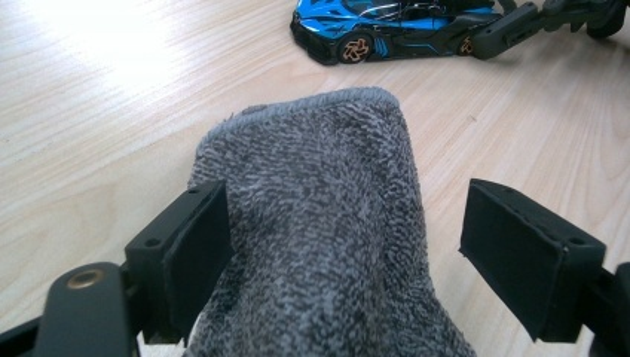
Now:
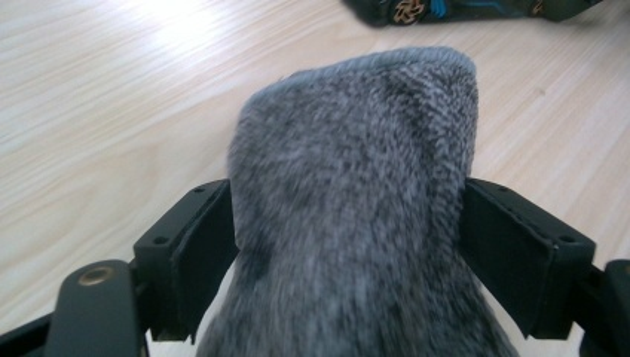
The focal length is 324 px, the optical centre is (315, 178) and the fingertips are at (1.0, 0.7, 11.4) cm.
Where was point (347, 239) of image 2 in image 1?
[312, 256]
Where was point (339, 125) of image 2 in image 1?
[296, 156]
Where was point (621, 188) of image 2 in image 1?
[544, 198]
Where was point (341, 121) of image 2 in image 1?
[297, 152]
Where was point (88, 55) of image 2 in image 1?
[38, 96]
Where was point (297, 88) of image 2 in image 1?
[254, 125]
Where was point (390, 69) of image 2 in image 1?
[336, 106]
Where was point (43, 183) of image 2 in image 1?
out of view
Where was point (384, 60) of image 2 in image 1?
[330, 99]
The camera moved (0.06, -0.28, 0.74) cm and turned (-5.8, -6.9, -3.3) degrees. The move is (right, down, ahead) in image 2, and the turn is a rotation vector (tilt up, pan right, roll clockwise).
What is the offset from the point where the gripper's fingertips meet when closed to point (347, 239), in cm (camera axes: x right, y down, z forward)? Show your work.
Match in image 1: (312, 256)
Lens distortion: small
Without the rotation = (312, 256) rotated by (5.8, 6.9, 3.3) degrees = (347, 223)
Shift in y = 223 − 239 = -16 px
Pixels from centre = 223 − 178 = 45 px
Depth = (focal length × move down − pixels from centre × move ahead) / shift = (324 × (-0.28) − 45 × 0.74) / (-16) = (-90.72 − 33.3) / (-16) = -124.02 / (-16) = 7.8 cm
Right of the camera = (x − centre x) × depth / focal length = (347 − 315) × 7.8 / 324 = 0.8 cm
Down from the camera = (y − centre y) × depth / focal length = (239 − 178) × 7.8 / 324 = 1.5 cm
From the fingertips = (right, down, depth) − fingertips = (0.8, 1.5, 7.8) − (1.0, 0.7, 11.4) = (-0.2, 0.8, -3.6) cm
If I closed now, would that point be between the fingertips? maybe
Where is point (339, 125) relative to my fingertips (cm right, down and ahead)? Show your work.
Match in image 1: (296, 156)
Lens distortion: small
Without the rotation = (296, 156) rotated by (5.8, 6.9, 3.3) degrees = (337, 123)
Shift in x = 337 − 339 = -2 px, too small to triangulate
Depth by eye ≈ 9.8 cm
Right of the camera = (x − centre x) × depth / focal length = (339 − 315) × 9.8 / 324 = 0.7 cm
Down from the camera = (y − centre y) × depth / focal length = (125 − 178) × 9.8 / 324 = -1.6 cm
From the fingertips = (right, down, depth) − fingertips = (0.7, -1.6, 9.8) − (1.0, 0.7, 11.4) = (-0.3, -2.3, -1.6) cm
If I closed now, would that point be between the fingertips? no
